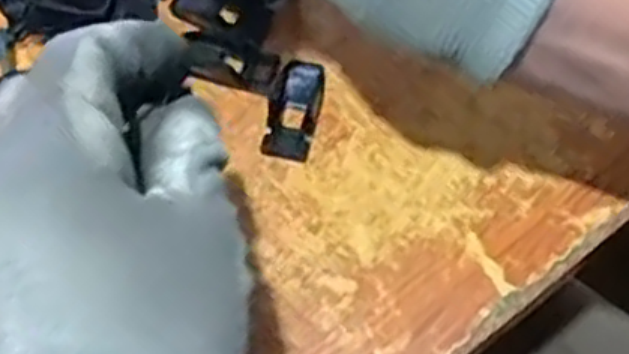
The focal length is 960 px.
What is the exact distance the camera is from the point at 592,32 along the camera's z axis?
0.278m

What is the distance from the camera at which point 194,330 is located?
238 millimetres

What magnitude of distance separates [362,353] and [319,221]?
0.053 m

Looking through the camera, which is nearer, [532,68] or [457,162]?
[532,68]

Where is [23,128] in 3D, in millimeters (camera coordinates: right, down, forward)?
(-76, -13, 251)

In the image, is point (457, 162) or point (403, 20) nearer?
point (403, 20)

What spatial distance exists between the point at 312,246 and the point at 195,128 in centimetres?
8.8

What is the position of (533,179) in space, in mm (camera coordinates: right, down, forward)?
(83, 1, 365)

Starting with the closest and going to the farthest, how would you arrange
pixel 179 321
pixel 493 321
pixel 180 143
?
pixel 179 321, pixel 180 143, pixel 493 321

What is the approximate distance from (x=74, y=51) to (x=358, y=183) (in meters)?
0.138

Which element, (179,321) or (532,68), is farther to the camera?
(532,68)

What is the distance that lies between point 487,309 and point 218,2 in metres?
0.166

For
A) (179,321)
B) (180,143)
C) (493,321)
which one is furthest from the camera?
(493,321)

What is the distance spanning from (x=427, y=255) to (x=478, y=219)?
2.4cm

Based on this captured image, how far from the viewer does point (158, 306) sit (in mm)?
235

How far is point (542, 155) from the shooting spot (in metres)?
0.370

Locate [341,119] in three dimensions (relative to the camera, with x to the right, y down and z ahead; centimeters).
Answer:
(1.1, -2.3, 38.0)

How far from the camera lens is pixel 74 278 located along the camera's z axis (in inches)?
9.17

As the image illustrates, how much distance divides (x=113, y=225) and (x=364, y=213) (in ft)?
0.467

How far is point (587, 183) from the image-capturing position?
1.201ft

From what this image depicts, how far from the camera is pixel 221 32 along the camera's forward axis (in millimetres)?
392

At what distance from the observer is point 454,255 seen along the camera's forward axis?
355 mm

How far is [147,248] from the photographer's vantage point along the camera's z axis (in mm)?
241
